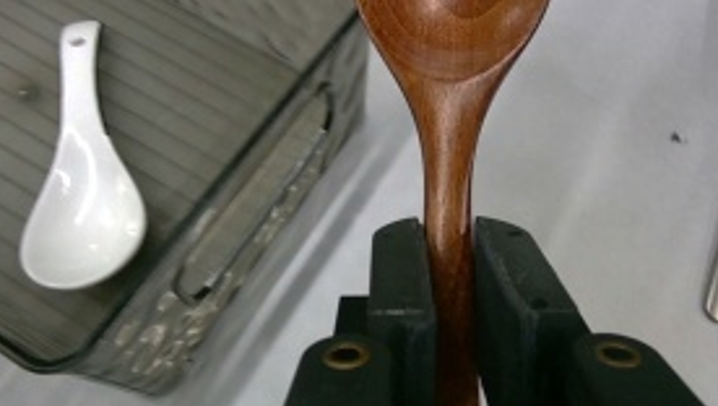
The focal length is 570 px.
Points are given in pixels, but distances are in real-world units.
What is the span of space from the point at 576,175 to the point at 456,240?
0.586 feet

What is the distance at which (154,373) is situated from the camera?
0.619 ft

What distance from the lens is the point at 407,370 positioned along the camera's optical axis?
0.070 meters

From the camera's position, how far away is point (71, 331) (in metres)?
0.214

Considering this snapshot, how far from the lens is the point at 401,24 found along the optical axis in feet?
0.304

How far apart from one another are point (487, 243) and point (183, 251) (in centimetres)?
9.9

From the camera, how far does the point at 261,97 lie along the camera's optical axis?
0.849ft

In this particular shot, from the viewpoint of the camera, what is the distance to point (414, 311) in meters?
0.070

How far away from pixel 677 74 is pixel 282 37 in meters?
0.194

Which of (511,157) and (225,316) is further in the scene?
(511,157)

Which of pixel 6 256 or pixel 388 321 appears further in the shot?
pixel 6 256

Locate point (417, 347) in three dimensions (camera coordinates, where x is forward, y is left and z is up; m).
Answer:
(0.069, -0.007, -0.018)

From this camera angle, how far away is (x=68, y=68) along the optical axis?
0.246 meters

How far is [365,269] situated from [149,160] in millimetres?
102

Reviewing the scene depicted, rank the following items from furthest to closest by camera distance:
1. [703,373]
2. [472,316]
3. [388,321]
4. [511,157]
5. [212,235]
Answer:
[511,157], [703,373], [212,235], [472,316], [388,321]

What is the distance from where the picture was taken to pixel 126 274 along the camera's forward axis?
0.723ft

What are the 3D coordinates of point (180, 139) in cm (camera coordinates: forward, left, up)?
(25.0, 7.6, 2.7)

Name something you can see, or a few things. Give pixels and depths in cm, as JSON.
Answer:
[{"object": "white spoon", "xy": [87, 191], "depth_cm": 22.3}, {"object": "desk", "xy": [615, 149], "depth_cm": 25.5}, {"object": "wooden spoon", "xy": [448, 110], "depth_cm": 9.1}]
